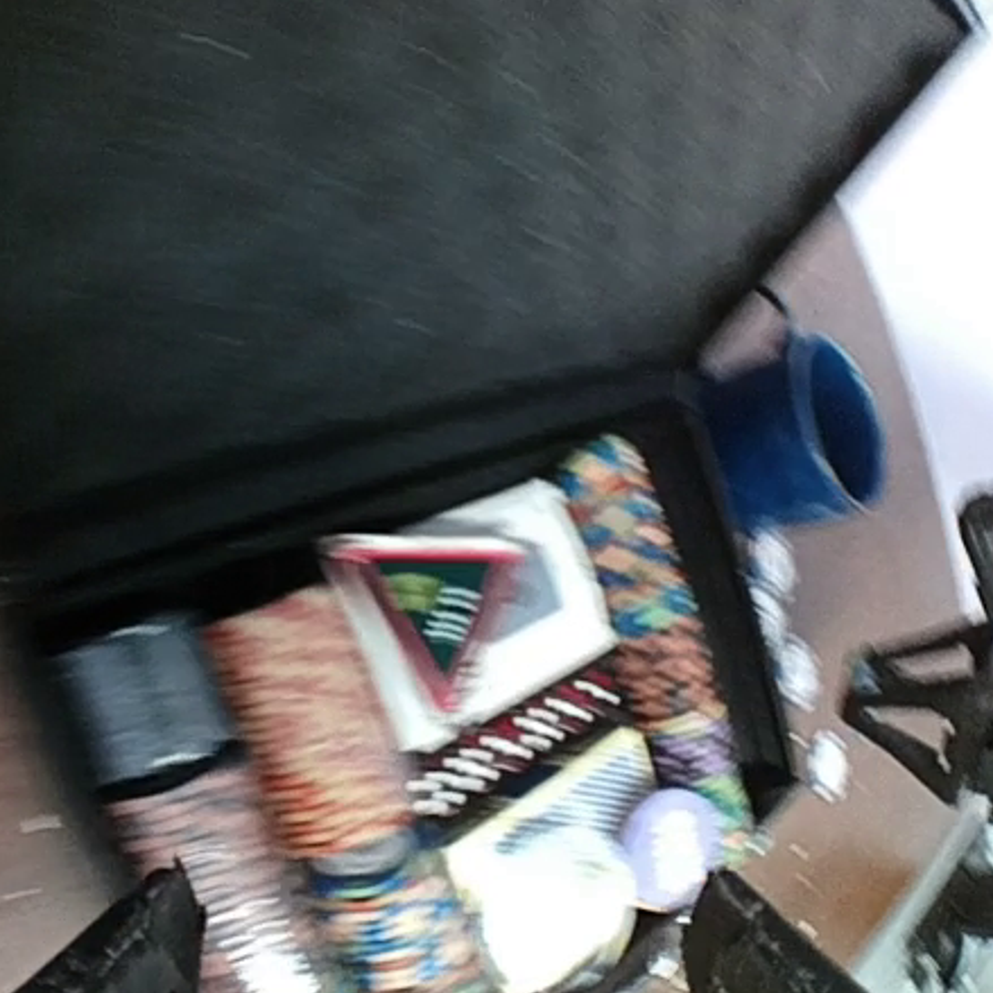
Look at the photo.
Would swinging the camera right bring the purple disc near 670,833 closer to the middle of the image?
Yes
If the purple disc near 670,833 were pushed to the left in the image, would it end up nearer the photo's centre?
Yes
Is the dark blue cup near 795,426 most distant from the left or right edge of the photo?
Left
